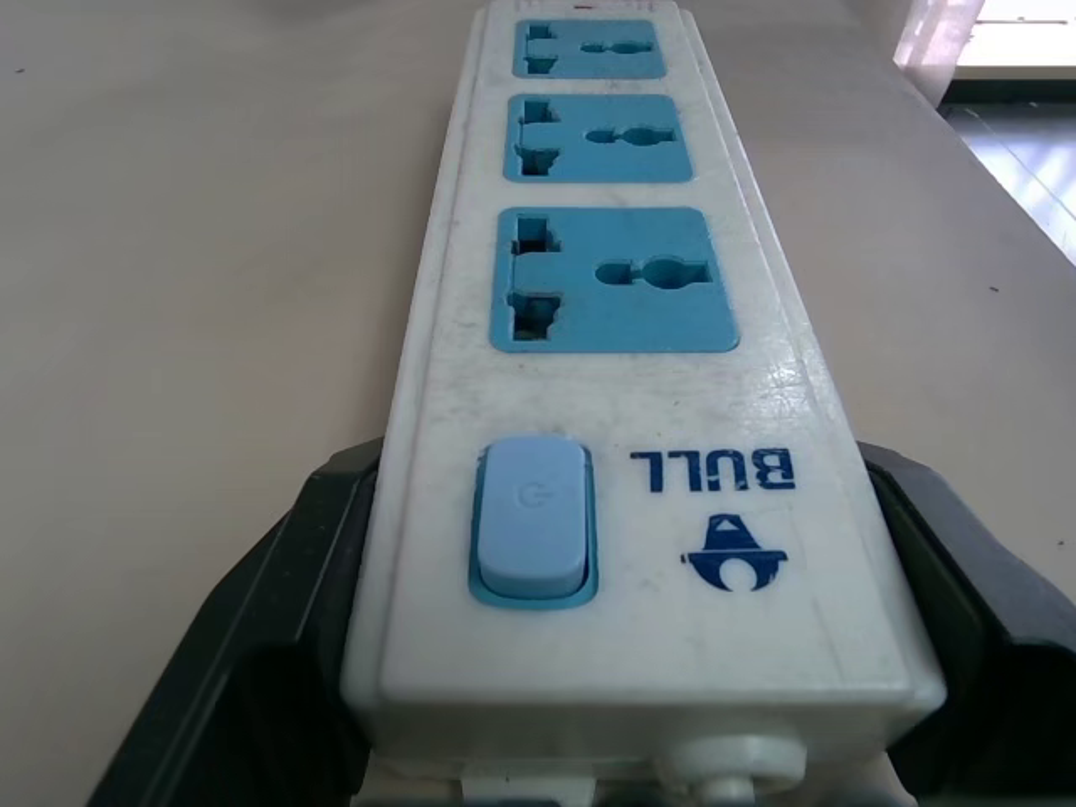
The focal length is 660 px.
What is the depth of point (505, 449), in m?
0.071
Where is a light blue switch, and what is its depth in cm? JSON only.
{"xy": [533, 523], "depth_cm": 6.6}
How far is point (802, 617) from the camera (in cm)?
6.2
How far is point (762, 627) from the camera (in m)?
0.061
